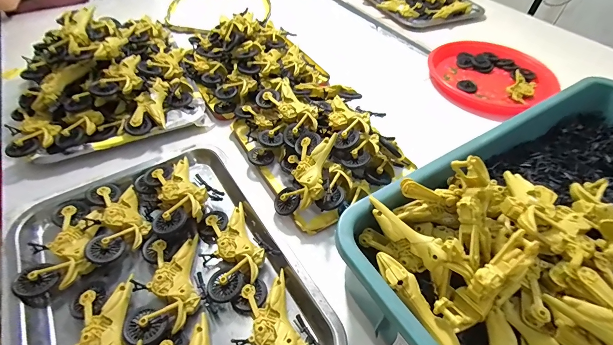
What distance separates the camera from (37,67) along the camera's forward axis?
0.474 metres

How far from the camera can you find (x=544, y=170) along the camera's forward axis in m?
0.390

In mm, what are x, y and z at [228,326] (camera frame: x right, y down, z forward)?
(-80, 157, 315)

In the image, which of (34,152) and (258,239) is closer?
(258,239)

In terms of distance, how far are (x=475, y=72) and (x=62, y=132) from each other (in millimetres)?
751

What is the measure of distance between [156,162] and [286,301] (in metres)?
0.272

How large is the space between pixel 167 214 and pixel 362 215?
0.214 meters

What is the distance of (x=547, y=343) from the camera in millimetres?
247

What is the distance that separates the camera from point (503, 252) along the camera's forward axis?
0.817 ft

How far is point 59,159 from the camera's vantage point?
44.0 cm

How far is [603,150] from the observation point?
461mm

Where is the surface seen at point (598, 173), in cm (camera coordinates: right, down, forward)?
(42.8, 0.1, 45.2)

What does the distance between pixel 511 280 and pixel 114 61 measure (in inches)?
23.72

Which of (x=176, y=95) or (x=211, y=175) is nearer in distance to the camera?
(x=211, y=175)

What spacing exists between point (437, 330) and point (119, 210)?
14.27 inches

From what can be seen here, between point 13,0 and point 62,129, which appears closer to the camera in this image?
point 62,129

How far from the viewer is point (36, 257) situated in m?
0.345

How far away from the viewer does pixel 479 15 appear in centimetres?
83.9

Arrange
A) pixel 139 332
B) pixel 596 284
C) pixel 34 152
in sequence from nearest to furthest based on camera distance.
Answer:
1. pixel 596 284
2. pixel 139 332
3. pixel 34 152

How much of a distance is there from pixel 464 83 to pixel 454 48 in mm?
128

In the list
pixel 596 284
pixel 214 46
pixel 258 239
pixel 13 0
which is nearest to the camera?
pixel 596 284

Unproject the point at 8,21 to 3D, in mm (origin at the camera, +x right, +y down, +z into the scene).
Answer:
(-723, -367, 748)

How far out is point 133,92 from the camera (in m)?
0.477
